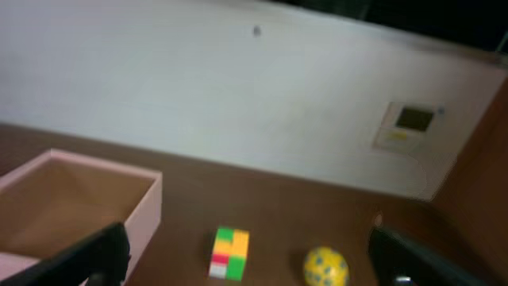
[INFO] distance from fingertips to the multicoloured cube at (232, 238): 32.1 centimetres
